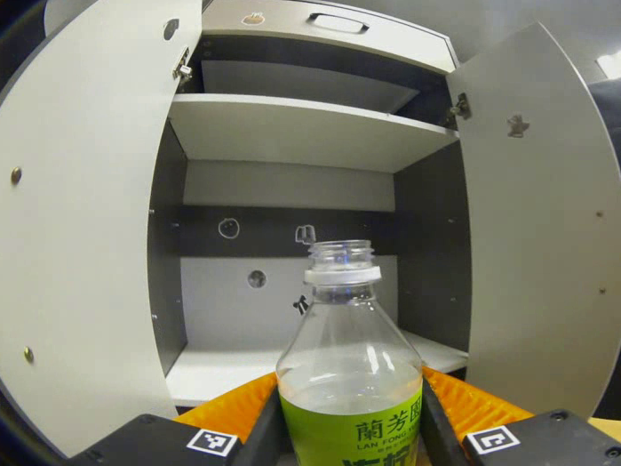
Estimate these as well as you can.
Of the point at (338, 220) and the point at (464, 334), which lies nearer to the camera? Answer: the point at (464, 334)
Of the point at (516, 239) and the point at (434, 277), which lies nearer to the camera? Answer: the point at (516, 239)
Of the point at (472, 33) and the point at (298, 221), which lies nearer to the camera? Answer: the point at (298, 221)
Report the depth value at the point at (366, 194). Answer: about 0.67 m
